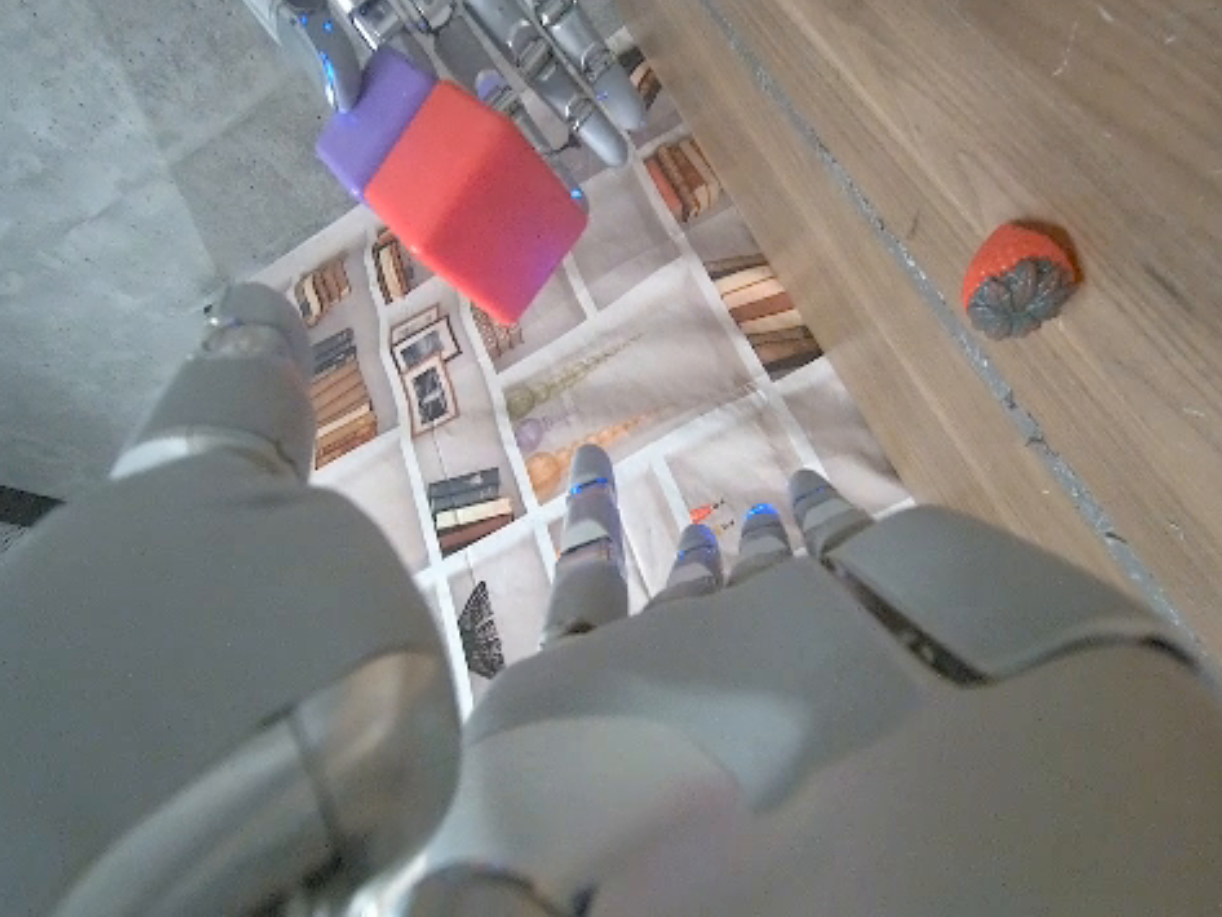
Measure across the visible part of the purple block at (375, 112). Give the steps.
Real size ≈ 3.9 cm
Edges: (335, 175), (410, 60)
Size in pixels = √((410 − 335)² + (175 − 60)²) = 137 px
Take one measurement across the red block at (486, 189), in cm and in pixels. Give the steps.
Real size ≈ 3.9 cm
Edges: (428, 265), (524, 140)
Size in pixels = √((524 − 428)² + (265 − 140)²) = 158 px
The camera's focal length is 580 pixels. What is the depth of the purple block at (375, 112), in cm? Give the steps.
Distance = focal length × real size ÷ size in pixels = 580 × 3.9 ÷ 137 = 16.5 cm
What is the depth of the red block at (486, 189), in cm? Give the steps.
Distance = focal length × real size ÷ size in pixels = 580 × 3.9 ÷ 158 = 14.3 cm
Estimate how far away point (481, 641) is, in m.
0.65
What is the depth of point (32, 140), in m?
0.78
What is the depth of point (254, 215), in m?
0.96
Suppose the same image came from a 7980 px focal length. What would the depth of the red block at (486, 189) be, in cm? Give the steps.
Distance = focal length × real size ÷ size in pixels = 7980 × 3.9 ÷ 158 = 197.0 cm
